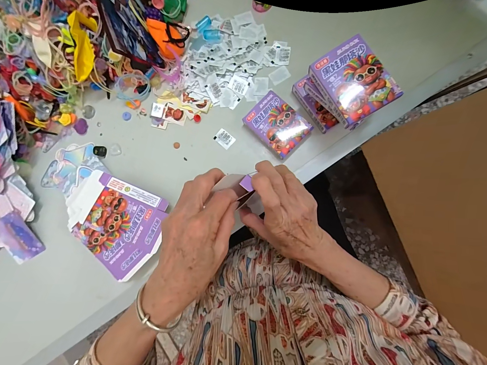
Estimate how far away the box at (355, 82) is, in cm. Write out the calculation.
Edges: (332, 49), (374, 112)
Actual size ≈ 9.1 cm
Size in pixels = √((374 - 332)² + (112 - 49)²) = 76 px
Focal length ≈ 210 px
Distance from the camera = focal length · actual size / size in pixels = 210 · 9.1 / 76 = 25.1 cm
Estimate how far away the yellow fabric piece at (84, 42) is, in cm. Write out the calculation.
Edges: (75, 10), (85, 80)
Actual size ≈ 11.4 cm
Size in pixels = √((85 - 75)² + (80 - 10)²) = 71 px
Distance from the camera = focal length · actual size / size in pixels = 210 · 11.4 / 71 = 33.7 cm
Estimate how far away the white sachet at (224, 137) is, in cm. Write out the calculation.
Edges: (217, 132), (231, 145)
Actual size ≈ 3.3 cm
Size in pixels = √((231 - 217)² + (145 - 132)²) = 19 px
Distance from the camera = focal length · actual size / size in pixels = 210 · 3.3 / 19 = 36.5 cm
